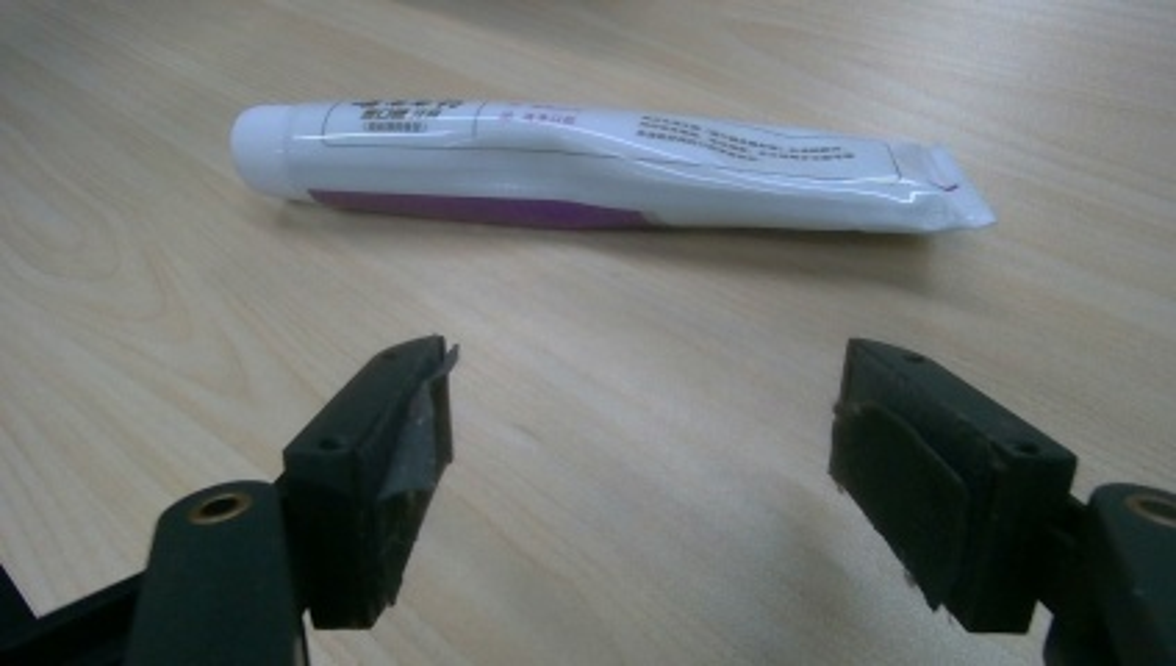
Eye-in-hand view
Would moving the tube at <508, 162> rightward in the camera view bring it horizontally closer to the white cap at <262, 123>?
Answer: no
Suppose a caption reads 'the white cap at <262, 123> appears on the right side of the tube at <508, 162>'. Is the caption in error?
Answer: yes
